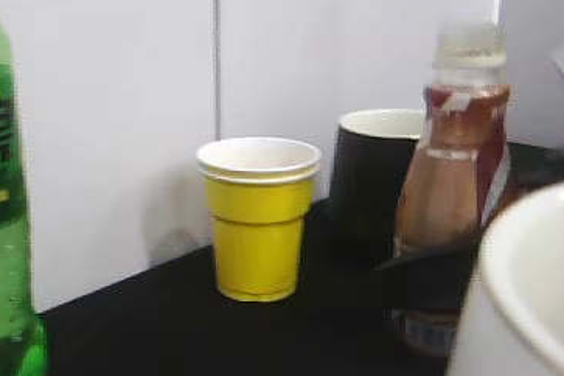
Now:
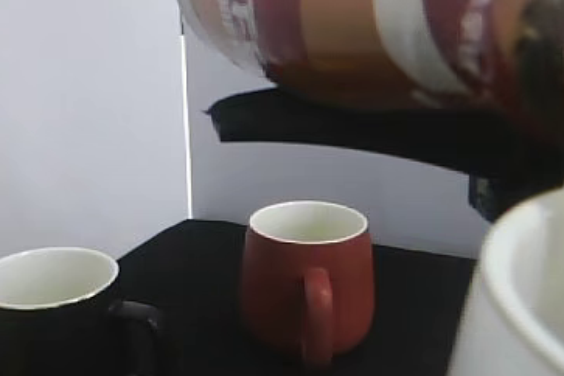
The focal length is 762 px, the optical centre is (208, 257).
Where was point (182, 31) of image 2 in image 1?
out of view
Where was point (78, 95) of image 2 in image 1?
[408, 1]
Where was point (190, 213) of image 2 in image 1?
hidden
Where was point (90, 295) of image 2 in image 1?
hidden
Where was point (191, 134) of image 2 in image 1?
hidden
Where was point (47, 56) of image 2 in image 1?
out of view
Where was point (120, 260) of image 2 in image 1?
hidden
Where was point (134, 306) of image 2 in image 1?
hidden
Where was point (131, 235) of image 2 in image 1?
hidden
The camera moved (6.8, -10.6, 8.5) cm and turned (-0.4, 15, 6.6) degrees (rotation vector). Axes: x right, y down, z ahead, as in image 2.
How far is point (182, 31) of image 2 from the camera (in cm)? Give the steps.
Match in image 1: out of view, so can't triangulate
Depth by eye: about 70.0 cm
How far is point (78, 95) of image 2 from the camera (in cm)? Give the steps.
Match in image 1: (408, 1)
Lens distortion: small
With the camera's turn undone = (408, 1) rotated by (0.4, -15, -6.6) degrees = (175, -7)
Disparity in y = -7 - 95 = -102 px
Pixels from centre = -7 - 257 = -264 px
Depth = (focal length * move down - pixels from centre * move ahead) / disparity = (762 * (-10.6) - (-264) * 8.5) / (-102) = (-8077.2 - (-2244)) / (-102) = -5833.2 / (-102) = 57.2 cm
